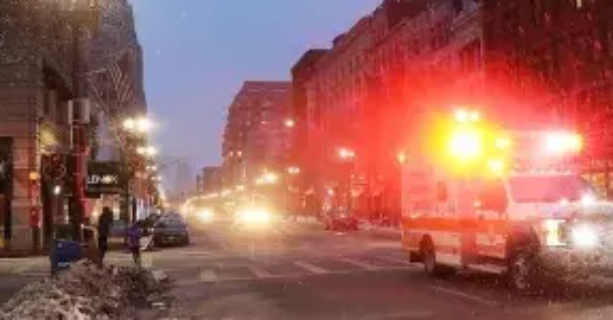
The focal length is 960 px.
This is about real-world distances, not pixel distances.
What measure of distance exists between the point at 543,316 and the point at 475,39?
51.7m

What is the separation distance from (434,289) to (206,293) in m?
5.13

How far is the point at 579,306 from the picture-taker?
1539 centimetres

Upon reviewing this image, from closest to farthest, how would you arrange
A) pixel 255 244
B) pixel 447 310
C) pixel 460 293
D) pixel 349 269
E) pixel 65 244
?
1. pixel 447 310
2. pixel 460 293
3. pixel 65 244
4. pixel 349 269
5. pixel 255 244

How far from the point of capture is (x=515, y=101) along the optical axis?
188 ft

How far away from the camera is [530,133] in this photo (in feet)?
66.0

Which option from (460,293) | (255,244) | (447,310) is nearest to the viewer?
(447,310)

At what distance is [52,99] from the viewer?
158 ft

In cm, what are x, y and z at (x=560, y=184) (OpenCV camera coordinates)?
(508, 49, 1893)

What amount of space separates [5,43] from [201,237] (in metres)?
20.6

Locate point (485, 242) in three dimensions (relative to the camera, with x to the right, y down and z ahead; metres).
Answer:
(3.66, 1.68, 19.43)

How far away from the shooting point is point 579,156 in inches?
1930

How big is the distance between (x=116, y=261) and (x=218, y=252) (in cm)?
572

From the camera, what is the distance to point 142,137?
76.2m

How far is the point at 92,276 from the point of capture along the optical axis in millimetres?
18652

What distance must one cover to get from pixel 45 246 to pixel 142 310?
82.5 feet

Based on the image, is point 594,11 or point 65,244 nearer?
point 65,244

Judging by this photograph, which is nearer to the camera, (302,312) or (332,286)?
(302,312)

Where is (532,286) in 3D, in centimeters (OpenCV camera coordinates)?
(420, 236, 1764)

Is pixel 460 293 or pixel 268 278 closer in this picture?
pixel 460 293

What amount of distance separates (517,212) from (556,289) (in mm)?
1768

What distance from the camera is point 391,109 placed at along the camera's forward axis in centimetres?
7867

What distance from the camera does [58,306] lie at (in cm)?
1333
